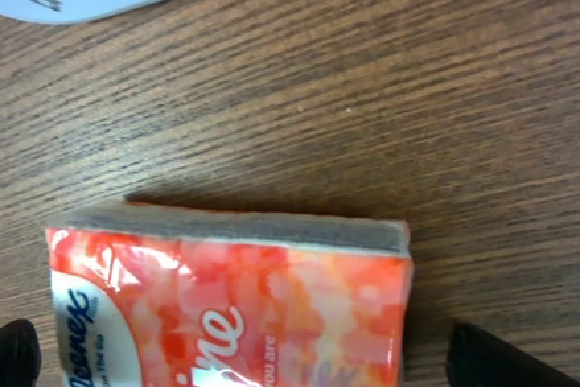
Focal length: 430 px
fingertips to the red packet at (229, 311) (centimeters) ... 1.6
